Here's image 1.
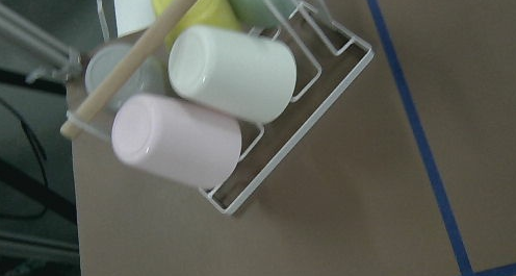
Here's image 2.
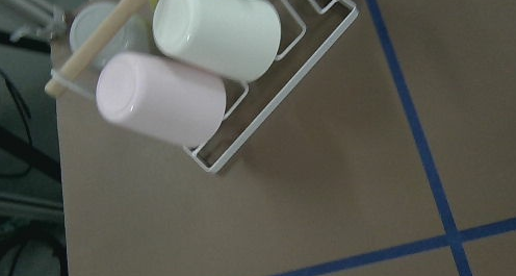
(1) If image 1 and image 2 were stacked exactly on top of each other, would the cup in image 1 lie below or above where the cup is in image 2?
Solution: below
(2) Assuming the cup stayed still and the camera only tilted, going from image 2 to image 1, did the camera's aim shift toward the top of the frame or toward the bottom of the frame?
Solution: toward the top of the frame
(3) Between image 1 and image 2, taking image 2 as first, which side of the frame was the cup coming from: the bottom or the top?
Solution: the top
